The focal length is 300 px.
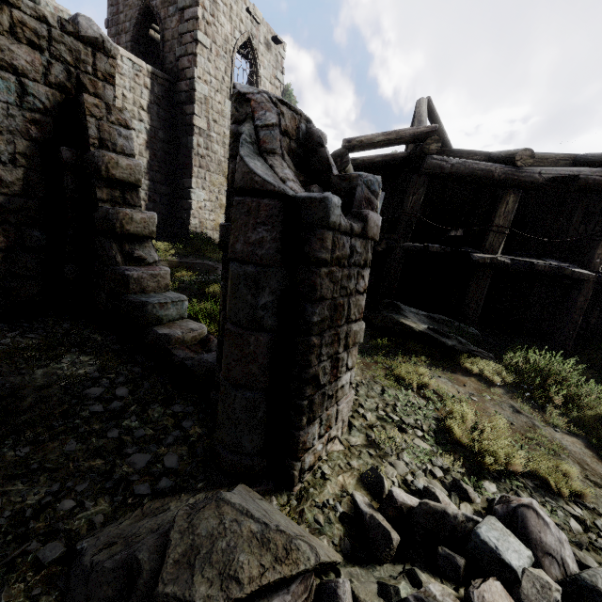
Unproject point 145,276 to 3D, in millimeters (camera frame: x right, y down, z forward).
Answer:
(-2677, -429, 5176)

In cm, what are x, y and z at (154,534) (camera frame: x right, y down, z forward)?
(-99, 158, 204)

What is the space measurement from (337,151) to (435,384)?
6.36m

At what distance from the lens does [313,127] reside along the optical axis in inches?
150

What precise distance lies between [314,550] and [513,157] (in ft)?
30.4

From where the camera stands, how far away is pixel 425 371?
235 inches

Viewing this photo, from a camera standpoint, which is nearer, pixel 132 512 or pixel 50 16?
pixel 132 512

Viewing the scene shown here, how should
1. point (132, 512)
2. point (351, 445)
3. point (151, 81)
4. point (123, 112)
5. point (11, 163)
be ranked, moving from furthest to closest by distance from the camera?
point (151, 81), point (123, 112), point (11, 163), point (351, 445), point (132, 512)

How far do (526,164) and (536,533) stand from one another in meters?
7.97

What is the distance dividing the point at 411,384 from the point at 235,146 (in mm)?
4827

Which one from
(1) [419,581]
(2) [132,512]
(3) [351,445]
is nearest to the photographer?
(1) [419,581]

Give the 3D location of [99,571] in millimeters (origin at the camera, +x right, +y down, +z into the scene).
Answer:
(-1288, 1727, 1922)

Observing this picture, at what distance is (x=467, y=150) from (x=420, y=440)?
926 centimetres

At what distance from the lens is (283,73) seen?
1647 cm

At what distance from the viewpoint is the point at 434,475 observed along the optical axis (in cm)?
373

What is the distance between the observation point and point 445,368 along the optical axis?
6590 millimetres

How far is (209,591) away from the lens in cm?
176

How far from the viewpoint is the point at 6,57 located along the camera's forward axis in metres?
4.71

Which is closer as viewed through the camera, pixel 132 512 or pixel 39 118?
pixel 132 512

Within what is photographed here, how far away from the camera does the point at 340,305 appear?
3230 mm

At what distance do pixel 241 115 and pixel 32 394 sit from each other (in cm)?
411

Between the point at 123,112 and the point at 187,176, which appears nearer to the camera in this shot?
the point at 123,112

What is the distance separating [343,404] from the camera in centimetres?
384
